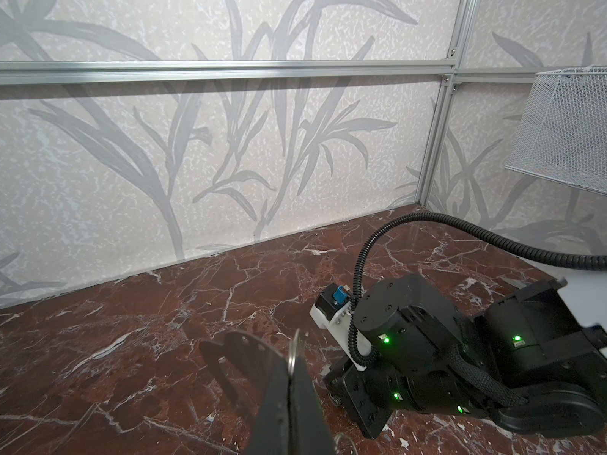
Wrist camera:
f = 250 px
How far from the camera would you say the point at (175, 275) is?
Around 0.573m.
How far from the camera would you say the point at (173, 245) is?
Around 0.629m.
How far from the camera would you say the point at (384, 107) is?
Around 0.738m.
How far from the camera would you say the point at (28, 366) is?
Around 0.390m.
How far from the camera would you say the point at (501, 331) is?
Around 0.218m.
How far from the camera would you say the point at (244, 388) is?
Around 0.375m.
